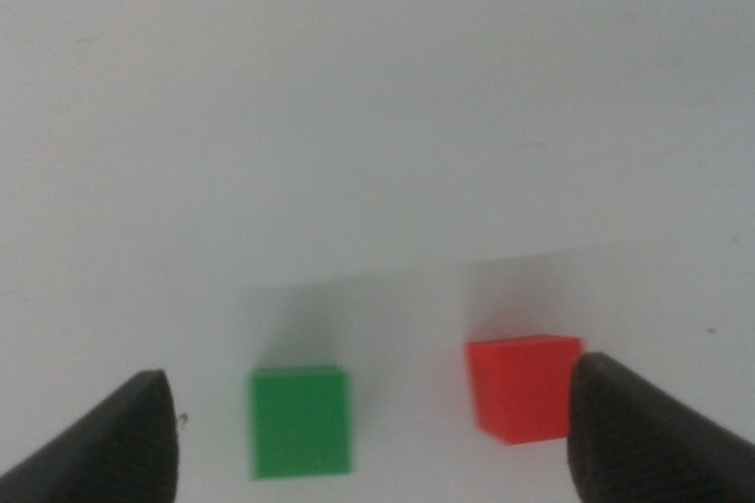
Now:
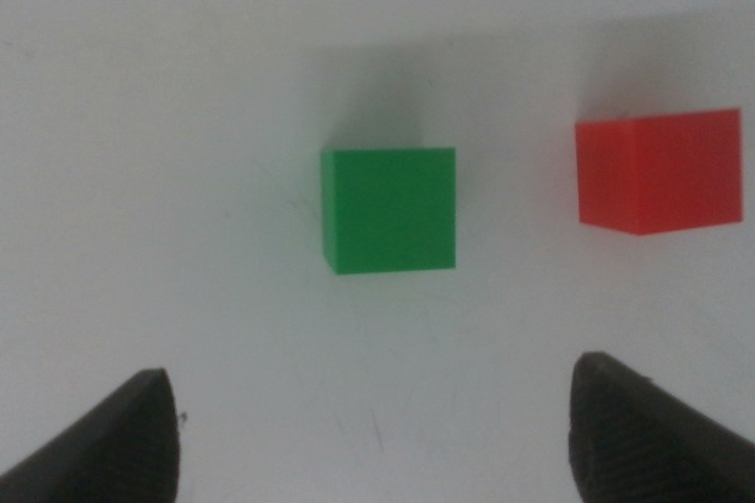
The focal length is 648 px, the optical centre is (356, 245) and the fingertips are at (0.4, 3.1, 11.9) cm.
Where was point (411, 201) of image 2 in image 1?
[315, 416]
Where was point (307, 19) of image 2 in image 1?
[242, 268]
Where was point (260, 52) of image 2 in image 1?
[204, 294]
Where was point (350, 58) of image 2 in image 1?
[276, 297]
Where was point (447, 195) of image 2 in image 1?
[344, 411]
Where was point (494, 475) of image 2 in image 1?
out of view
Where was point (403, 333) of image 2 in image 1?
out of view
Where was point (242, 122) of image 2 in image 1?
[189, 350]
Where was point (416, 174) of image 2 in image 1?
[317, 394]
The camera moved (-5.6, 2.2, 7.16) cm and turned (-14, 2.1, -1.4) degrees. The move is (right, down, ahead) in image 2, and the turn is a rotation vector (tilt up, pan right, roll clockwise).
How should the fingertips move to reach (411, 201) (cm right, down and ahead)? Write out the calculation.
Same point in image 1: (315, 416)
Lens distortion: small
Corrected for the turn = (315, 416) rotated by (14, -2.1, 1.4) degrees = (291, 253)
Disparity in x = 291 - 411 = -120 px
Pixels from centre = 291 - 356 = -65 px
Depth = (focal length × move right - pixels from centre × move ahead) / disparity = (648 × (-5.6) - (-65) × 7.16) / (-120) = (-3628.8 - (-465.4)) / (-120) = -3163.4 / (-120) = 26.4 cm
Right of the camera = (x - centre x) × depth / focal length = (411 - 356) × 26.4 / 648 = 2.2 cm
Down from the camera = (y - centre y) × depth / focal length = (201 - 245) × 26.4 / 648 = -1.8 cm
Offset = (right, down, depth) - fingertips = (2.2, -1.8, 26.4) - (0.4, 3.1, 11.9) = (1.8, -4.9, 14.5) cm
Between the fingers? no
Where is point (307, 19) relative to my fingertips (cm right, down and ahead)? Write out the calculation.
Same point in image 1: (242, 268)
Lens distortion: small
Corrected for the turn = (242, 268) rotated by (14, -2.1, 1.4) degrees = (216, 104)
Disparity in x = 216 - 307 = -91 px
Pixels from centre = 216 - 356 = -140 px
Depth = (focal length × move right - pixels from centre × move ahead) / disparity = (648 × (-5.6) - (-140) × 7.16) / (-91) = (-3628.8 - (-1002.4)) / (-91) = -2626.4 / (-91) = 28.9 cm
Right of the camera = (x - centre x) × depth / focal length = (307 - 356) × 28.9 / 648 = -2.2 cm
Down from the camera = (y - centre y) × depth / focal length = (19 - 245) × 28.9 / 648 = -10.1 cm
Offset = (right, down, depth) - fingertips = (-2.2, -10.1, 28.9) - (0.4, 3.1, 11.9) = (-2.6, -13.2, 17.0) cm
Between the fingers? no
